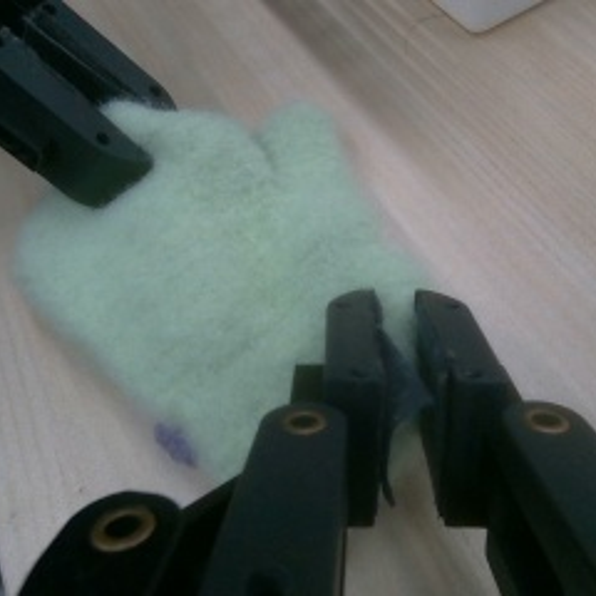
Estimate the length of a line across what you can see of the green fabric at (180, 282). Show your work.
Physical span ≈ 6.9 cm
Edges: (85, 353), (343, 163)
Span in pixels = sqrt((343 - 85)^2 + (353 - 163)^2) = 320 px
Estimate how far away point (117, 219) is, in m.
0.116
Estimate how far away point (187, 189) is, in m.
0.109
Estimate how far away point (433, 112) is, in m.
0.153
